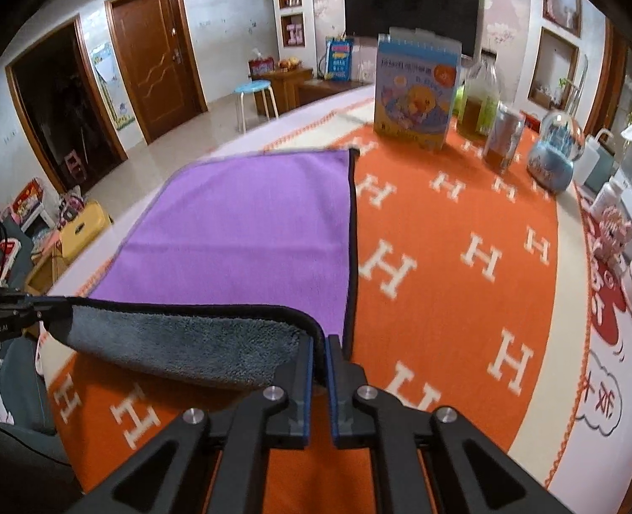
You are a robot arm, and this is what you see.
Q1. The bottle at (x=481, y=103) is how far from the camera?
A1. about 34.0 centimetres

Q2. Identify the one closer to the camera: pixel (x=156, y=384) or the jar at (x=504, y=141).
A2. pixel (x=156, y=384)

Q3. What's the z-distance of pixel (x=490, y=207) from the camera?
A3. about 28.3 centimetres

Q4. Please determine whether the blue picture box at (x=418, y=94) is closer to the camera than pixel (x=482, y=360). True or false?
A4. false

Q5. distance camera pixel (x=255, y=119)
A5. about 234.1 centimetres

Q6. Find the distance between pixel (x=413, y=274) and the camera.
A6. about 22.5 centimetres

